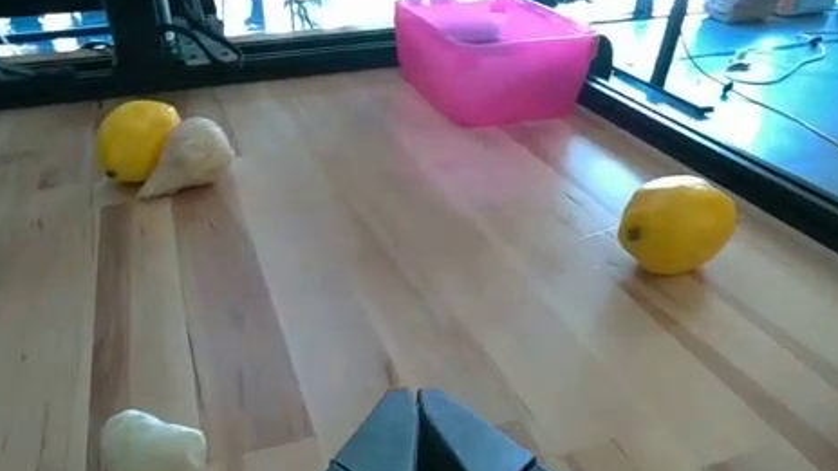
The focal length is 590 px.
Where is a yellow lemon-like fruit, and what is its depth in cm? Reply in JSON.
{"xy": [676, 228], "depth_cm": 29.4}
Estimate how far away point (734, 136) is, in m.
2.716
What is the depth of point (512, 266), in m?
0.329
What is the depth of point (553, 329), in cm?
28.5
